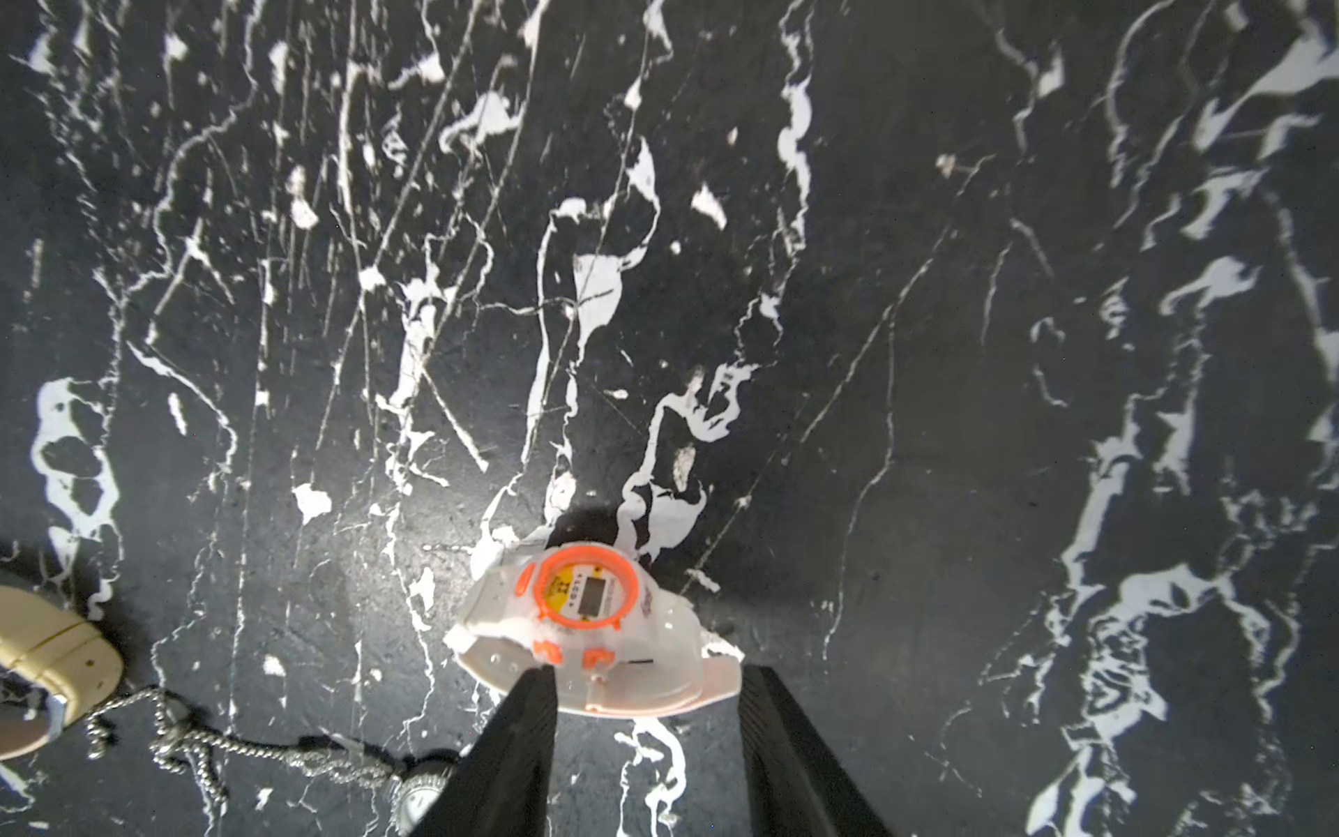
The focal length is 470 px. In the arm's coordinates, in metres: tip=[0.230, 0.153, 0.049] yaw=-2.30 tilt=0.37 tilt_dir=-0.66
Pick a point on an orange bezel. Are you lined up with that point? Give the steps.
Orange bezel: pixel (586, 616)
Going straight down, the gripper lands at: (658, 642)
Error right in the image ≈ -0.017 m
Error up in the image ≈ 0.008 m
Image right, in the arm's axes = (cos(yaw), sin(yaw)) = (cos(-2.30), sin(-2.30)) = (-0.666, -0.746)
Image up, in the arm's axes = (-sin(yaw), cos(yaw)) = (0.746, -0.666)
Move = error right · image right + error up · image up = -0.017 · (-0.666, -0.746) + 0.008 · (0.746, -0.666) = (0.017, 0.007) m
Target = tip + move = (0.230, 0.153) + (0.017, 0.007) = (0.247, 0.160) m
Length of the move = √(0.017² + 0.007²) = 0.018 m
Lined up (within 0.02 m)? 0.018 < 0.02, so yes
